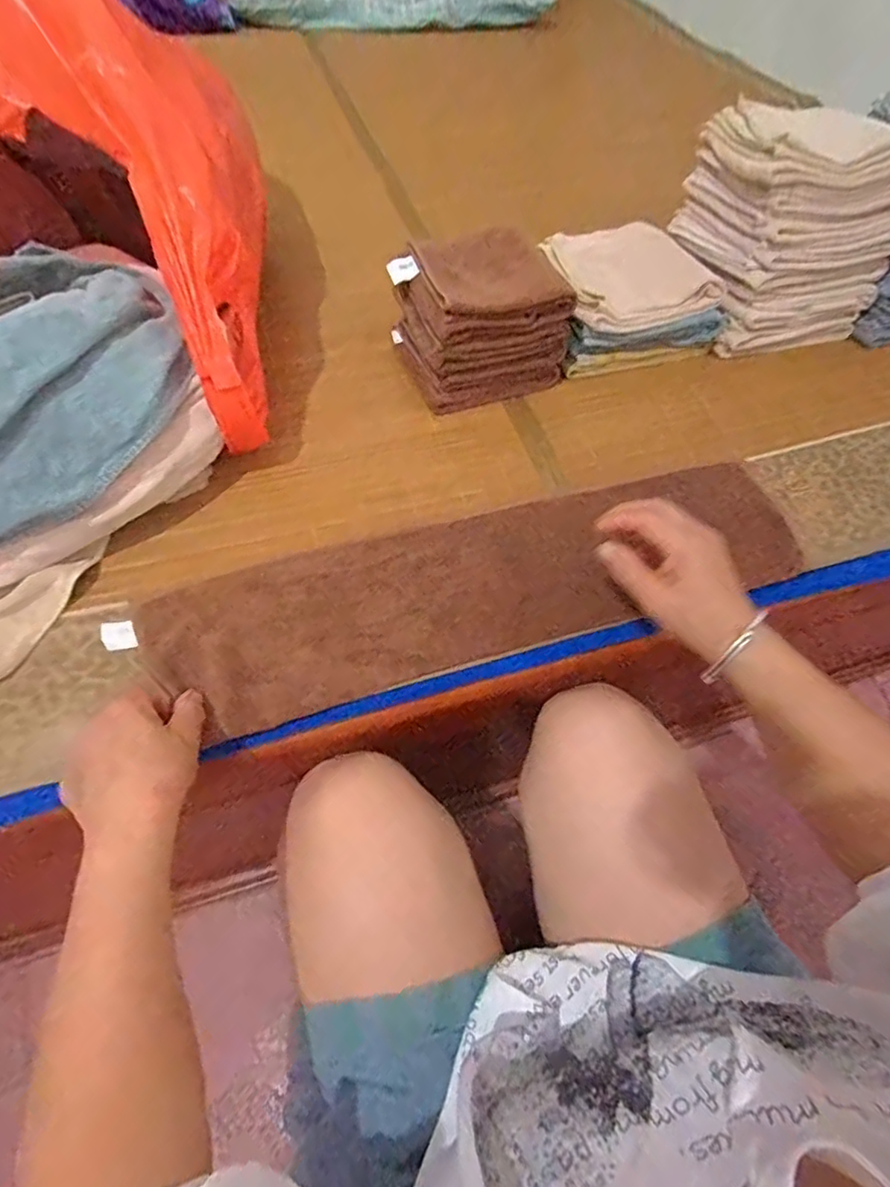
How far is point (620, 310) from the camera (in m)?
0.631
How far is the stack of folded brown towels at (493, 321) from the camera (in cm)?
61.7
